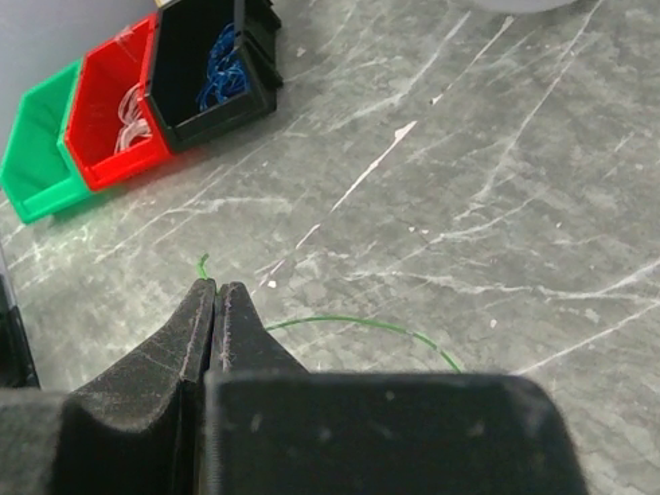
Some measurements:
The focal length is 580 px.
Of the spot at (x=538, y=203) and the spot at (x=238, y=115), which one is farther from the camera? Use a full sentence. Between the spot at (x=538, y=203) and the spot at (x=238, y=115), the one that lies farther from the camera is the spot at (x=238, y=115).
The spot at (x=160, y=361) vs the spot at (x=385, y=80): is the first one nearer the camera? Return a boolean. true
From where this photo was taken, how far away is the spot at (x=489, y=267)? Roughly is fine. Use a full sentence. The spot at (x=489, y=267) sits 40 cm from the camera.
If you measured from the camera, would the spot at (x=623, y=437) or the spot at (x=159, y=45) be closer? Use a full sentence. Between the spot at (x=623, y=437) and the spot at (x=159, y=45), the lens is nearest to the spot at (x=623, y=437).
